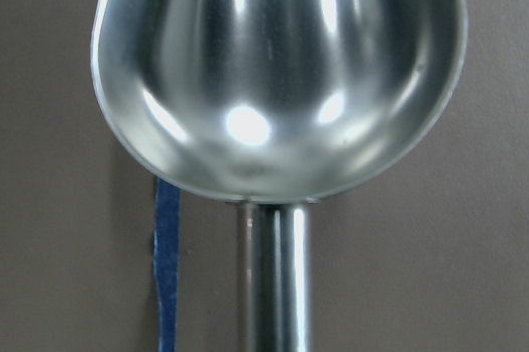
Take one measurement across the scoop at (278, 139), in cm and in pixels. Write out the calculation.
Physical span ≈ 8.7 cm
Endpoints: (118, 139), (420, 139)
Apparent span = 420 - 118 = 302 px
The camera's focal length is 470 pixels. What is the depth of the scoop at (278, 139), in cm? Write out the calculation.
Depth = focal length × physical span / apparent span = 470 × 8.7 / 302 = 13.5 cm
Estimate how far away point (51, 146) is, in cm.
19.3
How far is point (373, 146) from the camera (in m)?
0.133
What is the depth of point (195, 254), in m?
0.190
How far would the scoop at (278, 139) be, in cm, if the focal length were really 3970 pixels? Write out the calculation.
Depth = focal length × physical span / apparent span = 3970 × 8.7 / 302 = 114.4 cm
